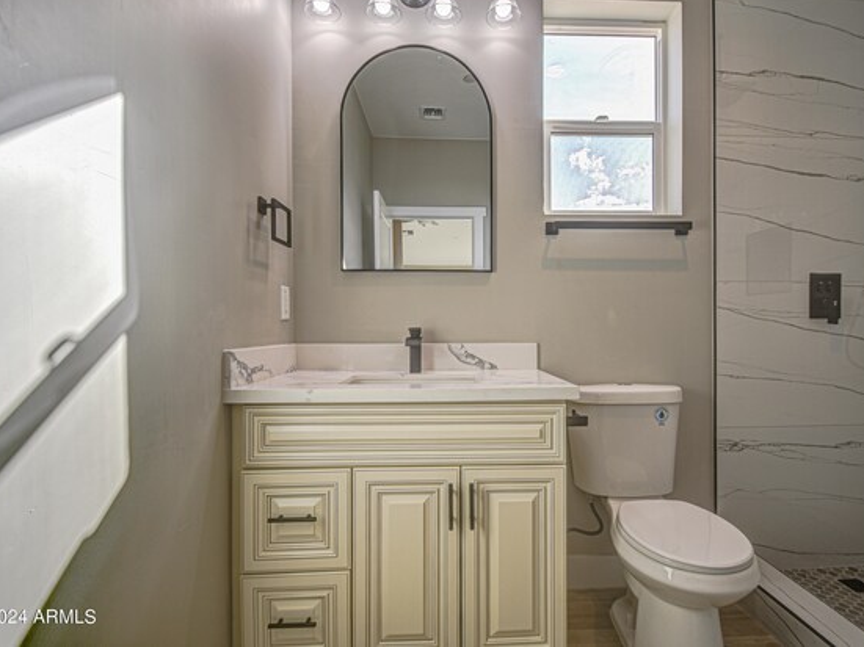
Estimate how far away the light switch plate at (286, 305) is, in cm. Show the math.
Edge pixels: (285, 285), (285, 320)
Actual size ≈ 12.6 cm
Size in pixels = 320 - 285 = 35 px
Focal length ≈ 470 px
Distance from the camera = focal length * actual size / size in pixels = 470 * 12.6 / 35 = 169.2 cm
